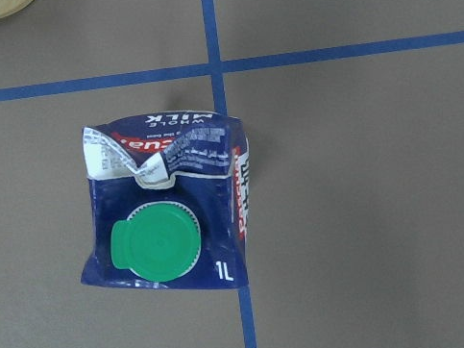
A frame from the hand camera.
Determine the physical width of the green cap.
The green cap: about 37 mm.
Estimate how far from the lens the green cap is.
Close to 184 mm.
